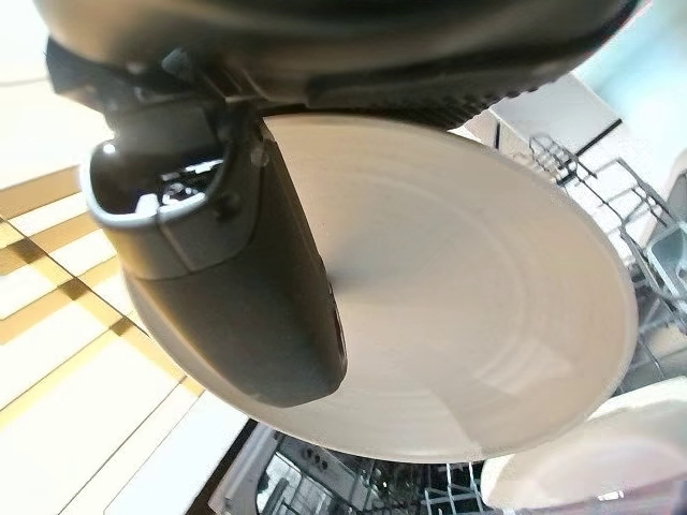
which farther pixel column 385, row 117 vs pixel column 393, row 406: Pixel column 393, row 406
sensor-to-pixel column 368, row 303 distance: 13.4 centimetres
pixel column 429, row 298 camera distance: 12.6 centimetres
estimated depth of pixel column 394, row 442: 17.6 centimetres
pixel column 501, row 332/pixel column 295, row 390 closer to camera: Pixel column 295, row 390
